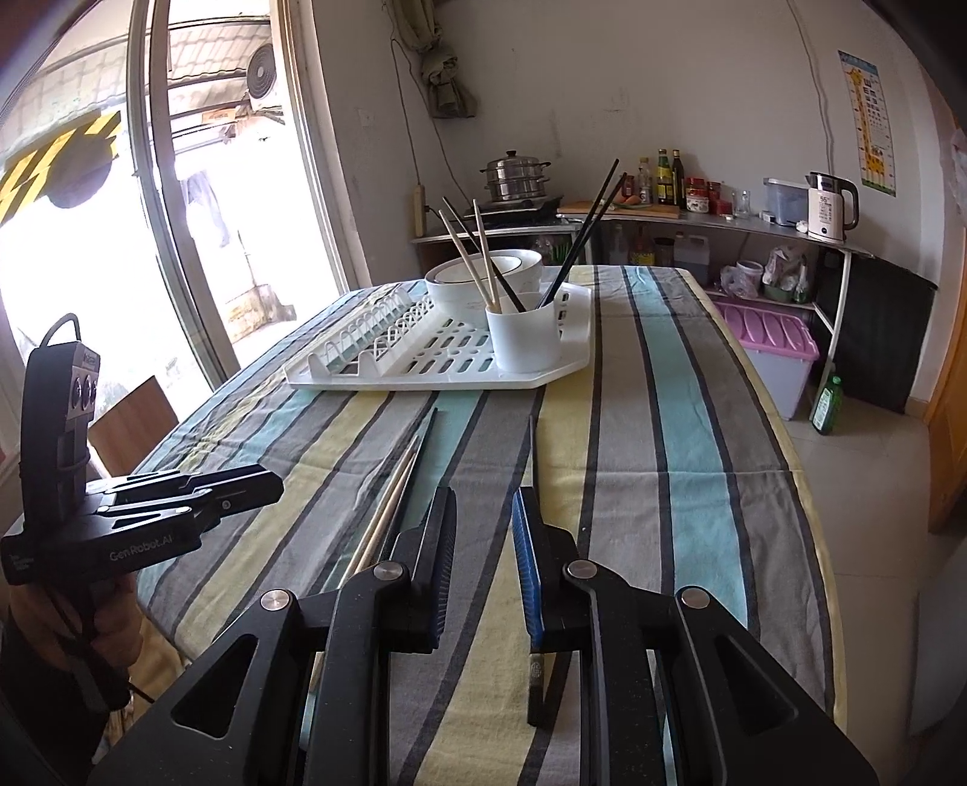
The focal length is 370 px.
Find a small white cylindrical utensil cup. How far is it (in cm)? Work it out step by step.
Position in the image: (525, 339)
Opposite edges: (491, 342), (560, 335)
Span in pixels = sqrt((560 - 491)**2 + (342 - 335)**2) = 69 px
Physical span ~ 6.5 cm
Distance from the camera = focal length * physical span / span in pixels = 370 * 6.5 / 69 = 34.9 cm
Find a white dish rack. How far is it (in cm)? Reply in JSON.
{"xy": [401, 345], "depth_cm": 44.6}
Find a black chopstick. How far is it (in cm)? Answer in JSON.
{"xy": [582, 238], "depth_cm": 30.7}
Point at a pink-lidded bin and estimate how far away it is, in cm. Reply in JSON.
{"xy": [777, 342], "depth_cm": 100.3}
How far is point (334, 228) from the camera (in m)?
1.24
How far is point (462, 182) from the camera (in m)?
1.67
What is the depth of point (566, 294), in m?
0.52
